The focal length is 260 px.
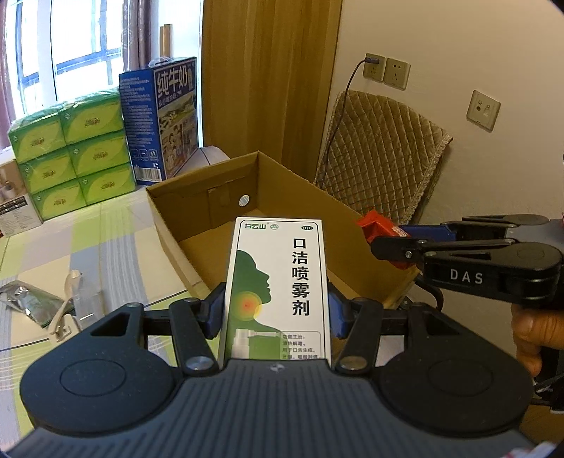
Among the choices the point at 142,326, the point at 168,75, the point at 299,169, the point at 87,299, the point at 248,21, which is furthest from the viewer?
the point at 299,169

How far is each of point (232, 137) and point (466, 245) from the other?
0.77 metres

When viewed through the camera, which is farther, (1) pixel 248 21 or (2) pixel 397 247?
(1) pixel 248 21

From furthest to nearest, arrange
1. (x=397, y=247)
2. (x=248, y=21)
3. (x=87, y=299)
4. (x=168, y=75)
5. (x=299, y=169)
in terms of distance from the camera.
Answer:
(x=299, y=169) > (x=248, y=21) > (x=168, y=75) > (x=87, y=299) > (x=397, y=247)

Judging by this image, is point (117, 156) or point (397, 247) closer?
point (397, 247)

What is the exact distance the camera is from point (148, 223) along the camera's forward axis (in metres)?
0.49

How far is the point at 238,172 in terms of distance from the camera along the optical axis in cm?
45.4

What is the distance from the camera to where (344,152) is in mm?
875

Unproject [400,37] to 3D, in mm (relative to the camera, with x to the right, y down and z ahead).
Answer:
(376, -568, 588)

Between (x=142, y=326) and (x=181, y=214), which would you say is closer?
(x=142, y=326)

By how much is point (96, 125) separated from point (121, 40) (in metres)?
1.04

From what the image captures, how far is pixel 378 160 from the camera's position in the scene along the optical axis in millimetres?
770

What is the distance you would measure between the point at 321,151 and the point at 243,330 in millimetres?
999

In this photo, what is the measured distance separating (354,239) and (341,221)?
0.03 m

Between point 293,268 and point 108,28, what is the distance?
328.6 cm

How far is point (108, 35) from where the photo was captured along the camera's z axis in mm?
1864

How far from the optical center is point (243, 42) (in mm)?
612

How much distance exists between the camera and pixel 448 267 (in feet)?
0.39

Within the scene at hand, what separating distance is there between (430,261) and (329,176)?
856mm

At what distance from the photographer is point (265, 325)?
12.2 cm

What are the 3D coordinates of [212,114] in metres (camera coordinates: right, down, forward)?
(-0.188, -0.319, 0.705)

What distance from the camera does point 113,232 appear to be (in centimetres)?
45.8

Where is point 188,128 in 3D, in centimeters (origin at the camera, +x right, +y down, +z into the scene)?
(-23.7, -25.5, 64.5)
